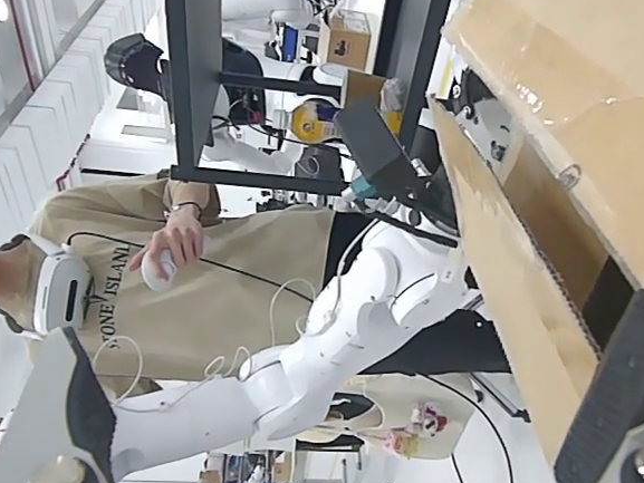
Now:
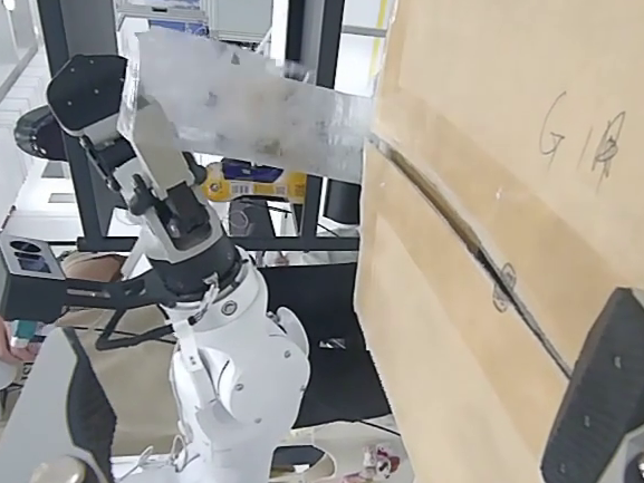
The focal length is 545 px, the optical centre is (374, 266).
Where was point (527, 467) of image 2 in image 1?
out of view
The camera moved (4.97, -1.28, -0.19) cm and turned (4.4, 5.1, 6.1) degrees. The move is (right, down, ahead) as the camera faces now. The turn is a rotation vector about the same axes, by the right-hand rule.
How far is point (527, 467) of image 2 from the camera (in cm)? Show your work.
Same point in image 1: out of view, so can't triangulate
Depth by eye ≈ 15.9 cm
